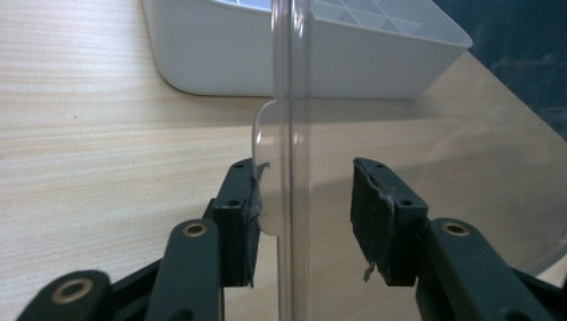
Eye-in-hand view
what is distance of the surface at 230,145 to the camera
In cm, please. ~20.7 cm
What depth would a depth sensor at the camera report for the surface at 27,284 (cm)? ~12.1 cm
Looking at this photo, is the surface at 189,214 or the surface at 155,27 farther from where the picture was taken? The surface at 155,27
